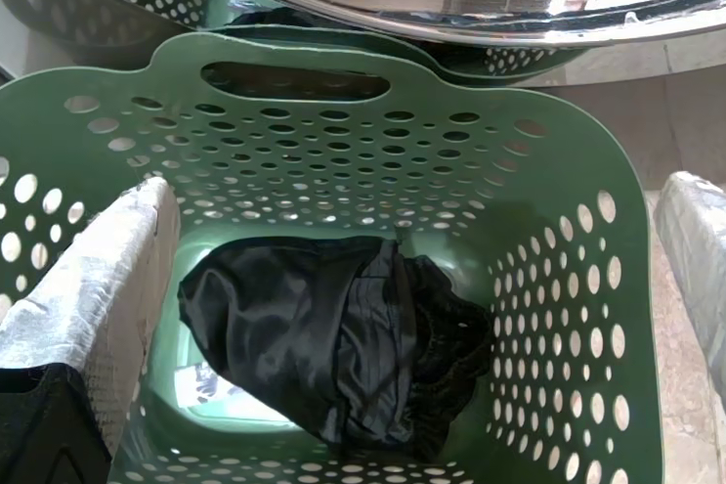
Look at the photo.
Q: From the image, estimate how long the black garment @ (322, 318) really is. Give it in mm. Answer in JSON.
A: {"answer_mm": 260}
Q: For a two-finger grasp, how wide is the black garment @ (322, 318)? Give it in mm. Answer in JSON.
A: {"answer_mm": 175}
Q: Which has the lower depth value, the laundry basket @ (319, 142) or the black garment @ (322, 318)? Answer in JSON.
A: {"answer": "laundry basket"}
